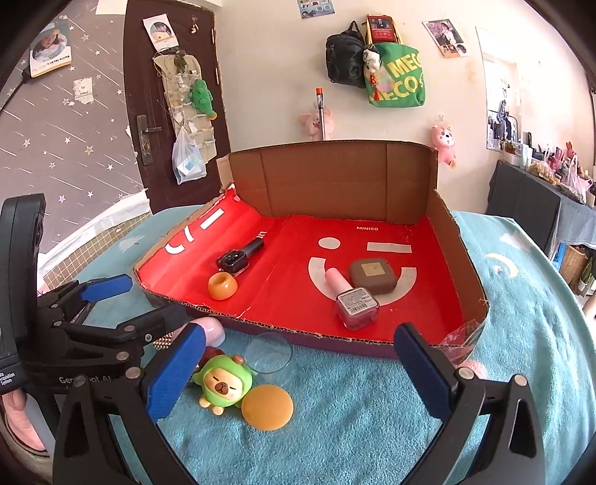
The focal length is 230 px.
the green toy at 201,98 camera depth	96 centimetres.
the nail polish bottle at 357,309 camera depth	20 centimetres.
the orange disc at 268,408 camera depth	14 centimetres.
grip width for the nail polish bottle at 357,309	3 centimetres.
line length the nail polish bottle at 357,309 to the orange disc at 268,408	11 centimetres.
